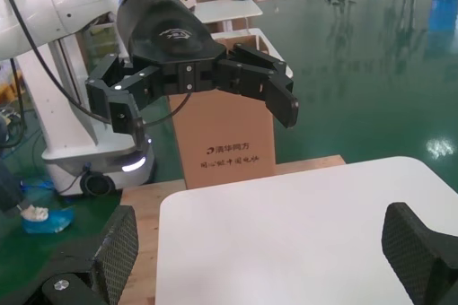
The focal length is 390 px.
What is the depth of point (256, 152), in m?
1.352
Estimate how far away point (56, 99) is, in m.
1.571
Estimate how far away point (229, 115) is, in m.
1.251
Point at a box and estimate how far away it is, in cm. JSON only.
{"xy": [224, 122], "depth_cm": 126.2}
